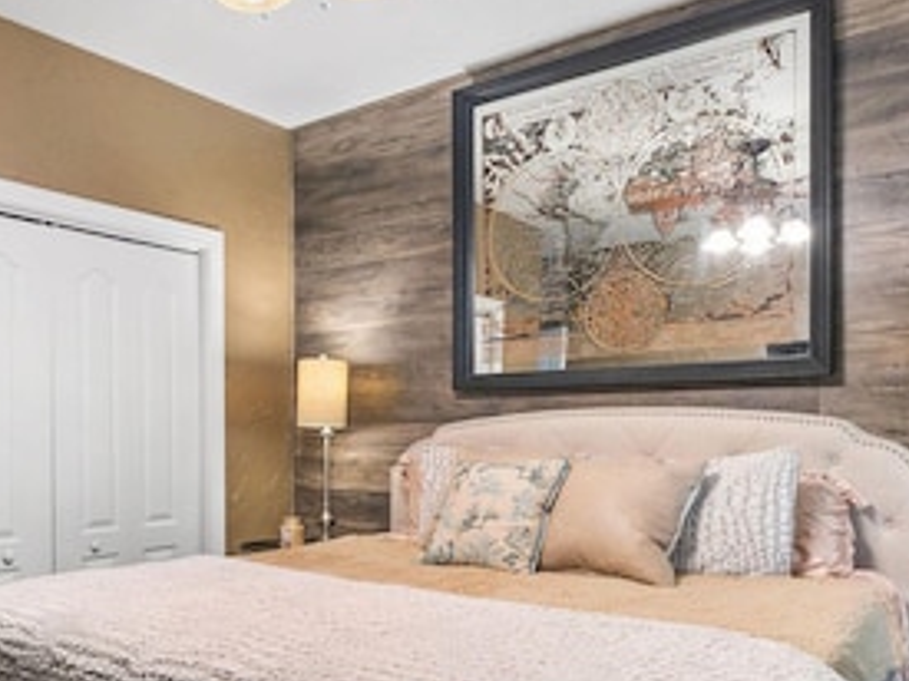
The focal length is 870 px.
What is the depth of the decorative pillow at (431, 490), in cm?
338.3
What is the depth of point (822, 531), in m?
2.576
